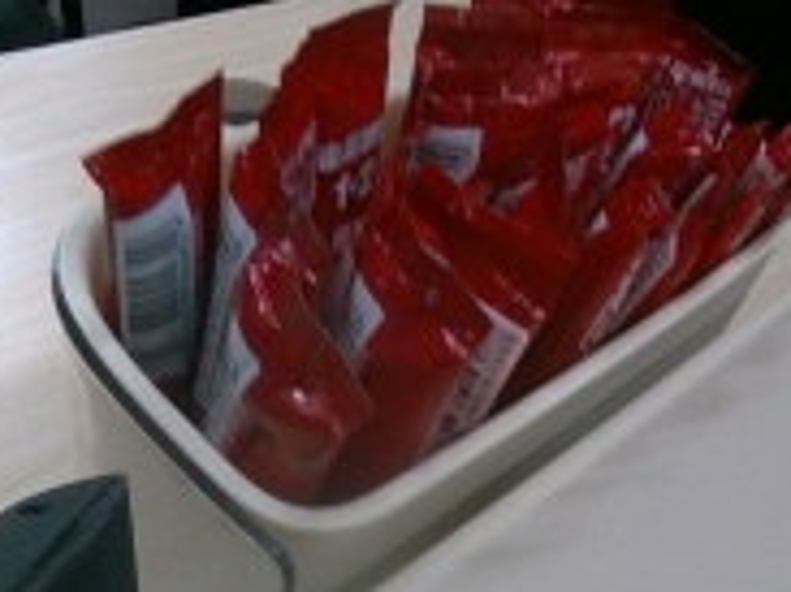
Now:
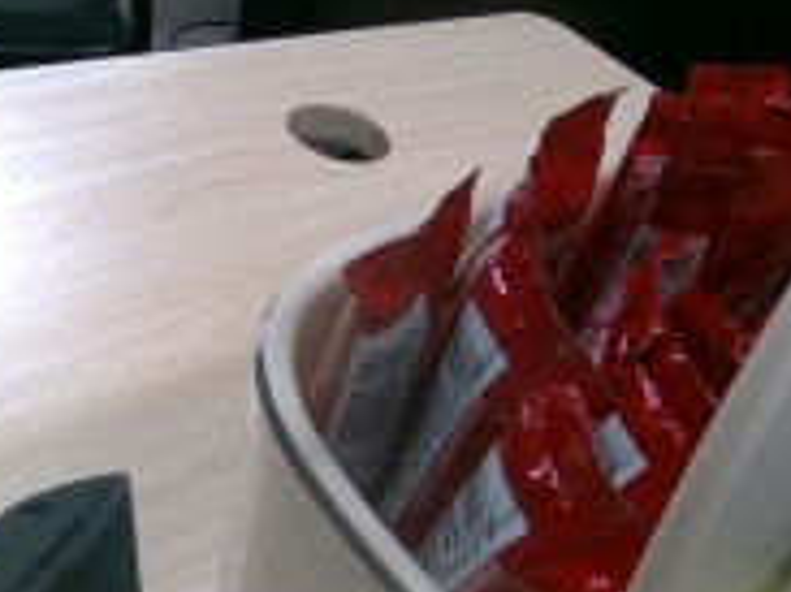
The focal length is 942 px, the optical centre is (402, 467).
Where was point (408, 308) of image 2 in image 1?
[162, 198]
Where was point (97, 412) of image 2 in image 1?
[13, 381]
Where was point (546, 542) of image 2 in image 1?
[273, 374]
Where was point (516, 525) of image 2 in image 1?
[251, 366]
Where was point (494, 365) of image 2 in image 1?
[248, 243]
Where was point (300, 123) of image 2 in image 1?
hidden
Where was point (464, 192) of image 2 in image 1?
[211, 94]
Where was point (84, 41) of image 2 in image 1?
[17, 47]
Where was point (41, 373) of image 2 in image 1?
out of view
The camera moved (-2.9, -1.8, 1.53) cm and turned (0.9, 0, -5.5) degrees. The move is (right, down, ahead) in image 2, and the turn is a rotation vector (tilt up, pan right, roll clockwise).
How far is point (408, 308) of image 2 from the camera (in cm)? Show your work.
In image 1: (162, 198)
Lens distortion: small
Without the rotation = (162, 198) rotated by (-0.9, 0, 5.5) degrees = (189, 192)
Shift in x = 189 - 408 = -219 px
Pixels from centre = 189 - 402 = -213 px
Depth = (focal length * move right - pixels from centre * move ahead) / shift = (942 * (-2.9) - (-213) * 1.53) / (-219) = (-2731.8 - (-325.89)) / (-219) = -2405.91 / (-219) = 11.0 cm
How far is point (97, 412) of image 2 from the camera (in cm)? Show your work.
In image 1: (13, 381)
Lens distortion: small
Without the rotation = (13, 381) rotated by (-0.9, 0, 5.5) degrees = (23, 359)
Shift in x = 23 - 97 = -74 px
Pixels from centre = 23 - 402 = -379 px
Depth = (focal length * move right - pixels from centre * move ahead) / shift = (942 * (-2.9) - (-379) * 1.53) / (-74) = (-2731.8 - (-579.87)) / (-74) = -2151.93 / (-74) = 29.1 cm
